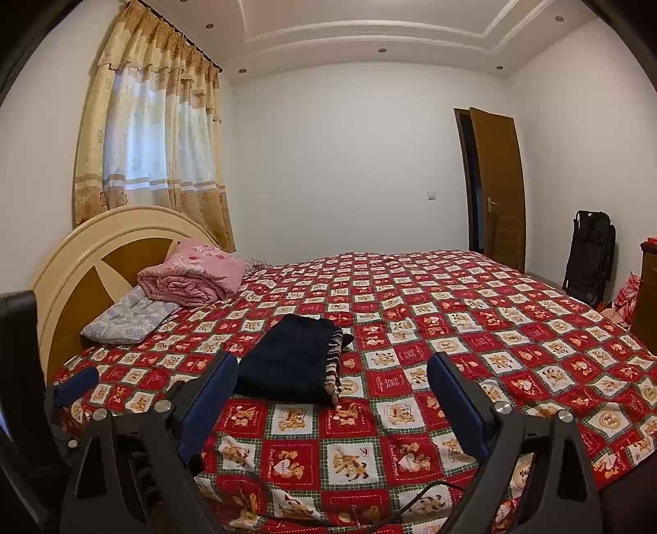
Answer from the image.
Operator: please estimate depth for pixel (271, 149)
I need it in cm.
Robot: about 224.4 cm
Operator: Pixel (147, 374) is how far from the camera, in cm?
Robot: about 51.0 cm
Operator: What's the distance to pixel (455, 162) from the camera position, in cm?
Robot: about 226.4 cm
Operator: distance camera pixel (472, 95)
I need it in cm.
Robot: about 200.7 cm
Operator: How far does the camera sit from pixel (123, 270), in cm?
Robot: about 89.5 cm
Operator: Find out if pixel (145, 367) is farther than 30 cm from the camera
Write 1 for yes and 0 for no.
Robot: 1
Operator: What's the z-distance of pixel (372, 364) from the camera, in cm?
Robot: about 54.5 cm
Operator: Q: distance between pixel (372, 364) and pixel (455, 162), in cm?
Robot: about 258.9 cm
